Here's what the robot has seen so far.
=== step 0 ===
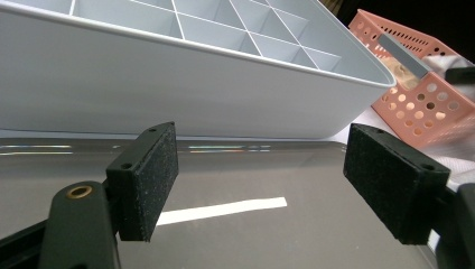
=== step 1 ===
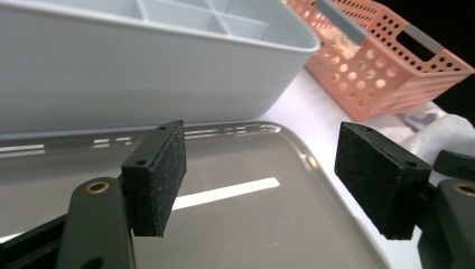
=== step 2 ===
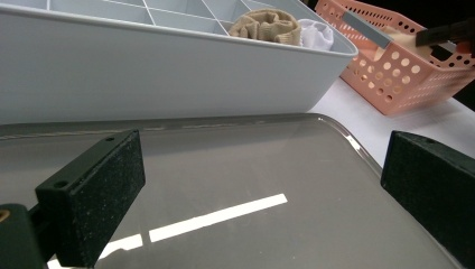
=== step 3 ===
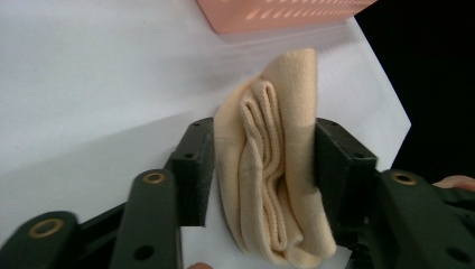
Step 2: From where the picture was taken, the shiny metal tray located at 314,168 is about 21 cm away.
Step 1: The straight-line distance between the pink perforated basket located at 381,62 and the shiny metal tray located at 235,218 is 23 cm.
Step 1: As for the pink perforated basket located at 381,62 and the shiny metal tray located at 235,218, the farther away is the pink perforated basket.
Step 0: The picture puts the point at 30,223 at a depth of 11 cm.
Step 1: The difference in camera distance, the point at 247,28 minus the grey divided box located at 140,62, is 11 cm.
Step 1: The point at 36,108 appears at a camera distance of 12 cm.
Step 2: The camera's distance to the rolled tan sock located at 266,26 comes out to 21 cm.
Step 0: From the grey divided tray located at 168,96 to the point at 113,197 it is 8 cm.
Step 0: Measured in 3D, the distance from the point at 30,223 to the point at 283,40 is 25 cm.
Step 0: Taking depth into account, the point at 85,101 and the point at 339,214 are 19 cm apart.
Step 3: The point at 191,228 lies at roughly 10 cm from the camera.
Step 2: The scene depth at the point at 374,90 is 34 cm.
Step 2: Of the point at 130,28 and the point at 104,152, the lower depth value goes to the point at 104,152.
